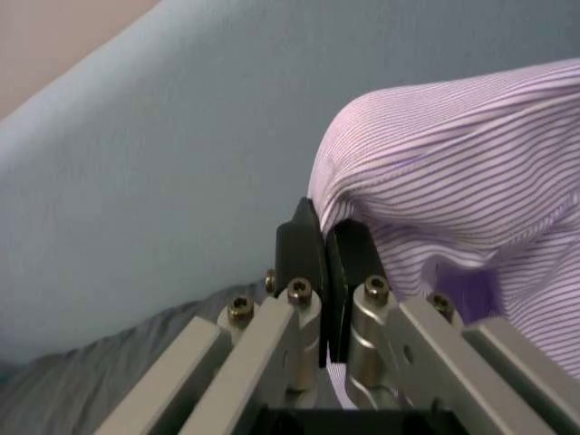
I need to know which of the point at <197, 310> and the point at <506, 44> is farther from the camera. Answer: the point at <197, 310>
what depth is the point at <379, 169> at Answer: 108mm
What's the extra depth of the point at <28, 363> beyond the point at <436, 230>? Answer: 673mm
